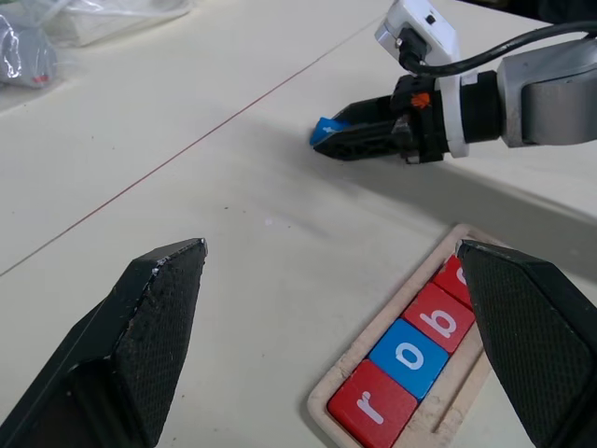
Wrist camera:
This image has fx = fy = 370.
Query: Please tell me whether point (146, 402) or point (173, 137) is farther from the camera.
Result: Point (173, 137).
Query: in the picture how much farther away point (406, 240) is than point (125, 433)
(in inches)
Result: 6.9 inches.
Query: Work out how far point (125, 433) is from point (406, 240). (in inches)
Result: 8.0 inches.
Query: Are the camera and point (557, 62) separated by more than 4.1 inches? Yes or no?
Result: Yes.
